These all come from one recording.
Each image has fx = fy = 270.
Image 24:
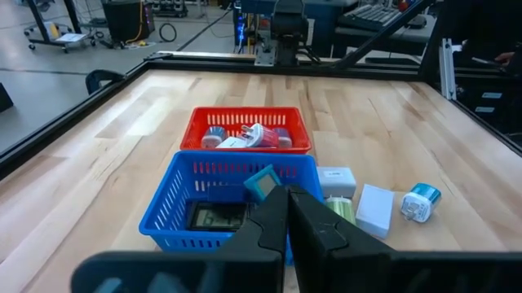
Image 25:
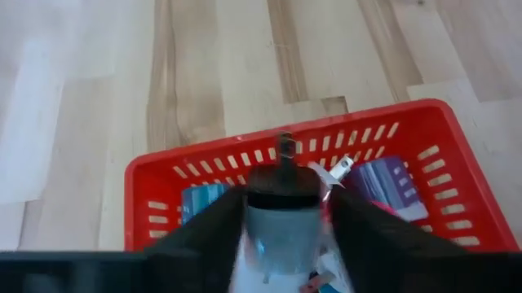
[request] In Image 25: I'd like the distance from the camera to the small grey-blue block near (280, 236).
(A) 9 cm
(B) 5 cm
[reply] (A)
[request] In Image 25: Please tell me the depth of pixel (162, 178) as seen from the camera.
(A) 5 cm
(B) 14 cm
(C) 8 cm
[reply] (B)
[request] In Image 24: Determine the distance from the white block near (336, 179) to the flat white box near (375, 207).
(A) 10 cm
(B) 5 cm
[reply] (B)
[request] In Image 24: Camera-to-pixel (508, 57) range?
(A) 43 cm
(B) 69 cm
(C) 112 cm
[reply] (B)
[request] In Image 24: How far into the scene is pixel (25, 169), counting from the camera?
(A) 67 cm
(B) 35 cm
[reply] (B)
